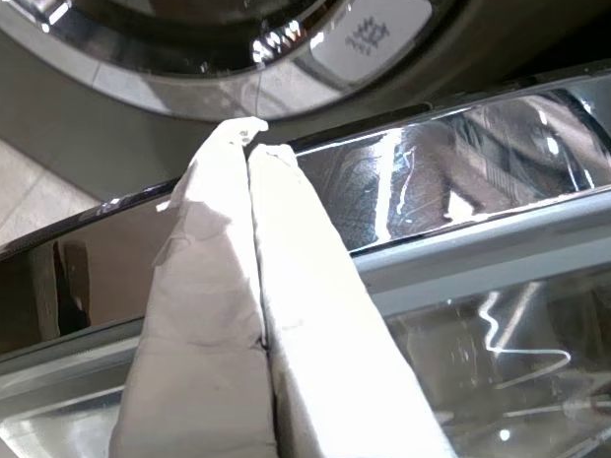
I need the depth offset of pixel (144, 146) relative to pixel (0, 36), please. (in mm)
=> I'd say 117 millimeters.
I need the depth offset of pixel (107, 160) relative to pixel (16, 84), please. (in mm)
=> I'd say 106 millimeters.
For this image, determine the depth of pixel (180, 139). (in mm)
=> I'd say 698 millimeters.
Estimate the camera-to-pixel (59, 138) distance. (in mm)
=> I'd say 783 millimeters.
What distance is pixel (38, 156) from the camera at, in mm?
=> Its depth is about 855 millimeters.
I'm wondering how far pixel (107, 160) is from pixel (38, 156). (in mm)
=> Best guess: 133 millimeters.
